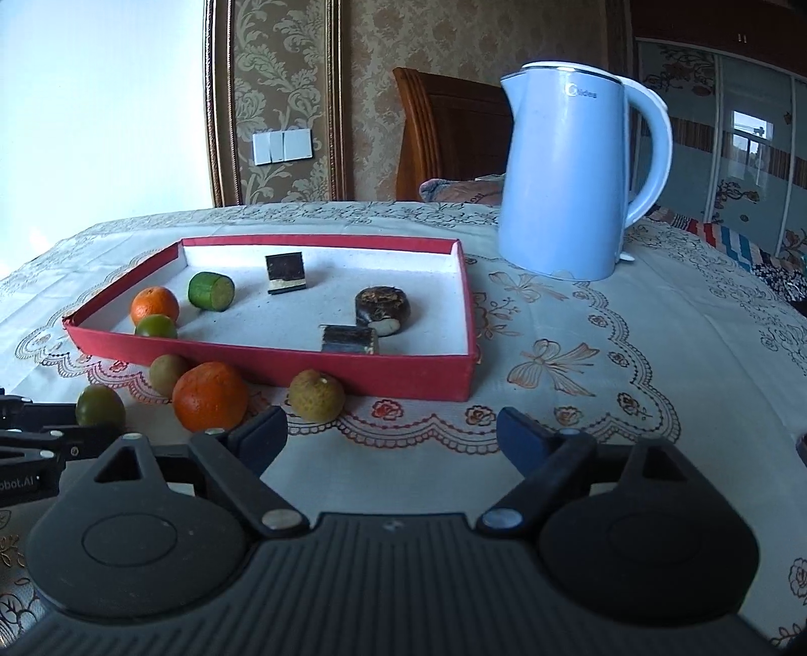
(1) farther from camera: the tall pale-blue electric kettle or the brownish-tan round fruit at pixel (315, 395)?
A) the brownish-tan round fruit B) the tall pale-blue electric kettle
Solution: B
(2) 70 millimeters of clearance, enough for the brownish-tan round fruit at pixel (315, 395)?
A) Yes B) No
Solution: A
